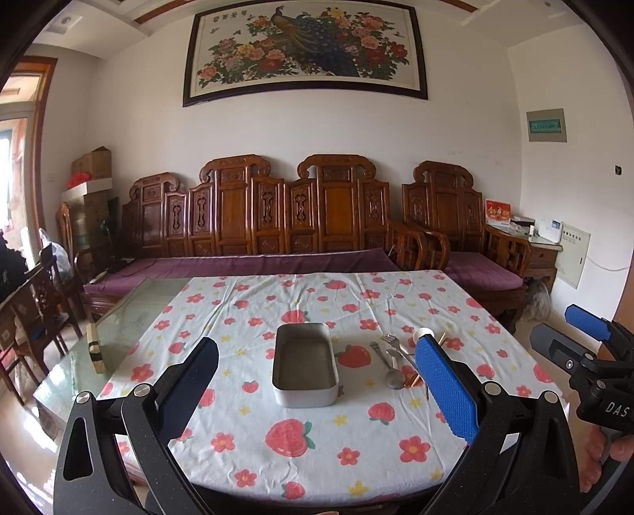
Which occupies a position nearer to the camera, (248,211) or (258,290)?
(258,290)

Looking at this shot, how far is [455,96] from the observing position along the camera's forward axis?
1.305 metres

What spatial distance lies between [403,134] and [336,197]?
2.269ft

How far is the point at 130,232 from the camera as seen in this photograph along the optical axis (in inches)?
61.11

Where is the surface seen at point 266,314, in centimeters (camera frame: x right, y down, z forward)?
(-14.8, 13.3, 70.7)

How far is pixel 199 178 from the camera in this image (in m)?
1.505

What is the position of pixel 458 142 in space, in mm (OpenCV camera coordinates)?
(1078, -966, 1444)

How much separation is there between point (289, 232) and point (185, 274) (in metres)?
0.710

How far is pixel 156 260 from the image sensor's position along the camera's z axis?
1.507 m

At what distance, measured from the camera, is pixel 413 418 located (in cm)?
36.0

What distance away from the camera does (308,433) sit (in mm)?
350

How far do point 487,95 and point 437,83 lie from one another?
1.743ft

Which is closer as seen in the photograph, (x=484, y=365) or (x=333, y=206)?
(x=484, y=365)

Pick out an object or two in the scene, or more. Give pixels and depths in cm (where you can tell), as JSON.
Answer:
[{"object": "small wooden block", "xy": [95, 349]}, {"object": "empty rectangular metal tin", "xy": [304, 365], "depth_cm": 51.1}, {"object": "floral tablecloth", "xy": [317, 428], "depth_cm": 35.9}, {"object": "carved wooden sofa", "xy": [277, 222], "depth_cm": 156.4}, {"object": "bare glass tabletop", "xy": [130, 321]}]

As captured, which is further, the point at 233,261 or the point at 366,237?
the point at 366,237

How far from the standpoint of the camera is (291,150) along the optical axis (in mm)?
1501

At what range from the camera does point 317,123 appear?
143.8cm

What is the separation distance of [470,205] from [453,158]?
378mm
